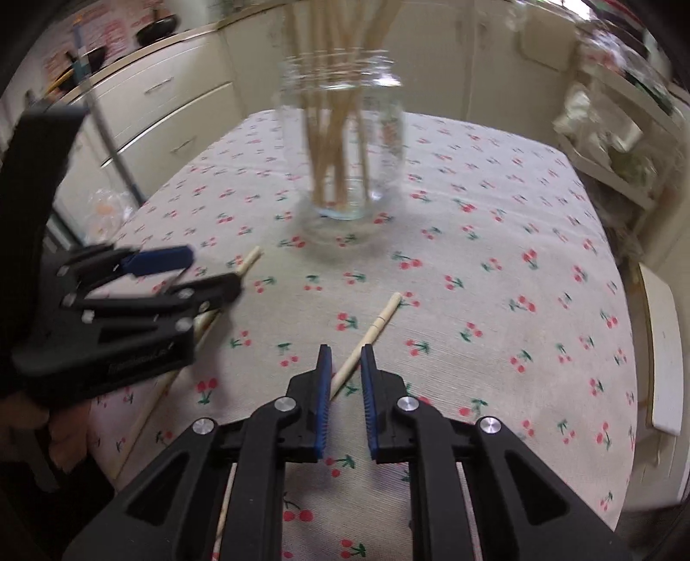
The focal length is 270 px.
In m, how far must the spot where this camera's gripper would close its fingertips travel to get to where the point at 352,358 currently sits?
0.003

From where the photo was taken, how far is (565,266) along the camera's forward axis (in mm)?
146

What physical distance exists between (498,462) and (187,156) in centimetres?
139.4

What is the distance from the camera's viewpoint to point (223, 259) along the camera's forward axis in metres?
0.181

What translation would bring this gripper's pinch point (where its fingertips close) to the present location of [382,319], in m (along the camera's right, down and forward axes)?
(0.018, -0.020, 0.013)

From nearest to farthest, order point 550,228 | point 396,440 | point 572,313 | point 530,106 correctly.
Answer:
point 396,440
point 572,313
point 550,228
point 530,106

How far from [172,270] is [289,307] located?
0.098 meters

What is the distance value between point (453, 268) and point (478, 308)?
31 mm

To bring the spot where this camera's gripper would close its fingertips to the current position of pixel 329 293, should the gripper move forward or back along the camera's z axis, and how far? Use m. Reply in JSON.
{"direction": "forward", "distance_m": 0.027}

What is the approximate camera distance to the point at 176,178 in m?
0.273

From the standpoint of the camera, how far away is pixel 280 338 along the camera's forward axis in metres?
0.141

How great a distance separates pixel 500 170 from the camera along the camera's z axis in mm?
217

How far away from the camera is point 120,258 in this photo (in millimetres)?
124

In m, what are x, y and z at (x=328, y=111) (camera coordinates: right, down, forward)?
(-0.010, -0.102, 0.128)

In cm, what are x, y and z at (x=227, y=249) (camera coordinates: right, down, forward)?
(-9.1, -3.0, 18.6)

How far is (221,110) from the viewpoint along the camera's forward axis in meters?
1.010

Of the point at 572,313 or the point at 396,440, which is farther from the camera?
the point at 572,313

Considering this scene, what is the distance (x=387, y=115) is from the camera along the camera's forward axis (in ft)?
0.421

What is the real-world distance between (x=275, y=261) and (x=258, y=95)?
4.334ft

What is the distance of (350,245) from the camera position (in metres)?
0.177

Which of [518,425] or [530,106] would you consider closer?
[518,425]

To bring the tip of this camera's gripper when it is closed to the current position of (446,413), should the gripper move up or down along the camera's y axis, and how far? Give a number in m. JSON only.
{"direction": "down", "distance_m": 0.021}

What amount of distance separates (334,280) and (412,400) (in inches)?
3.83

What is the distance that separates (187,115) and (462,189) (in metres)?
1.278

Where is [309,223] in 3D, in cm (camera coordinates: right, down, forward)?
(-2.8, -4.9, 19.3)

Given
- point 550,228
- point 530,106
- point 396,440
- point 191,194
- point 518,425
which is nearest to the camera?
point 396,440

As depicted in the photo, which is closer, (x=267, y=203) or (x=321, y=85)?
(x=321, y=85)
